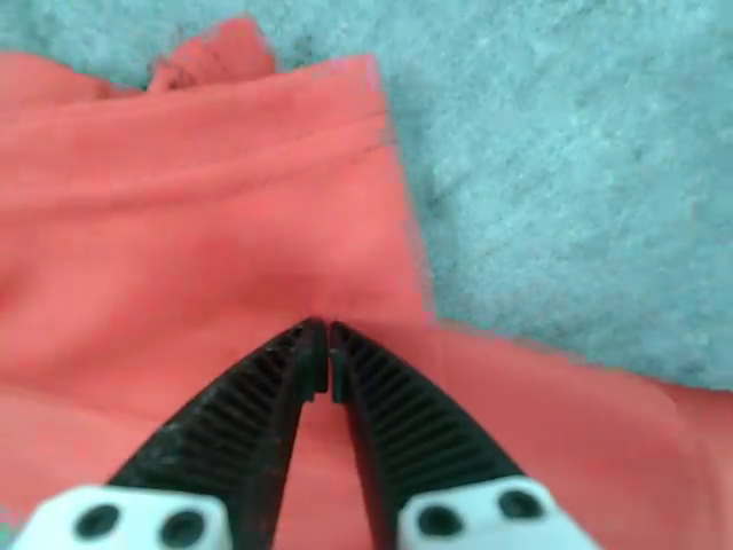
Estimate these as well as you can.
Query: How far is point [511, 488] from me, looking through this camera? Answer in a sentence.
Result: The camera is separated from point [511, 488] by 79 millimeters.
Query: Please determine how far apart point [356, 338] and point [511, 488] are. Answer in a sentence.
Result: A string stretched from point [356, 338] to point [511, 488] would measure 58 millimeters.
Query: At what distance from the camera does point [356, 338] appear? Answer in a sentence.
Result: The camera is separated from point [356, 338] by 129 millimeters.
Query: At what distance from the camera does point [234, 415] appear? Answer in a sentence.
Result: Point [234, 415] sits 97 millimeters from the camera.
Query: If I'm looking through this camera, how far away is point [165, 494]? Answer in a sentence.
Result: The z-distance from the camera to point [165, 494] is 78 millimeters.
Query: Depth estimate for point [265, 406], please. Answer in a sentence.
Result: In camera coordinates, point [265, 406] has a depth of 102 millimeters.
Query: Depth of point [519, 492] from the viewer? Answer in a sentence.
Result: From the viewpoint of this photo, point [519, 492] is 79 millimeters away.
Query: please estimate depth for point [139, 532]
Answer in a sentence.
Result: Judging by eye, point [139, 532] is 70 millimeters from the camera.
